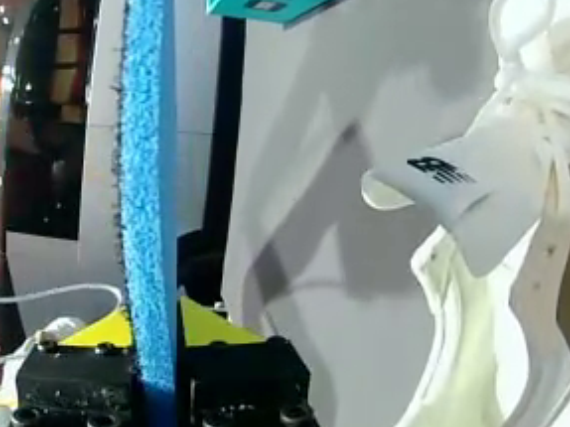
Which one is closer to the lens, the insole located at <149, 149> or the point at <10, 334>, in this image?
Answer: The closer one is the insole located at <149, 149>.
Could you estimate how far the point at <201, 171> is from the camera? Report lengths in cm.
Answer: Looks like 267.4 cm.
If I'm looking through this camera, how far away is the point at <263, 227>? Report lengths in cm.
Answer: That's 78.6 cm.
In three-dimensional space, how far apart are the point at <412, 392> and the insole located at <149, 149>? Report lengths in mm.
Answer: About 379 mm, straight-line.
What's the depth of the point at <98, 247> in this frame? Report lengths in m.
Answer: Somewhere near 2.500 m.
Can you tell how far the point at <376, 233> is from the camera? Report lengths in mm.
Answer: Estimated at 443 mm.
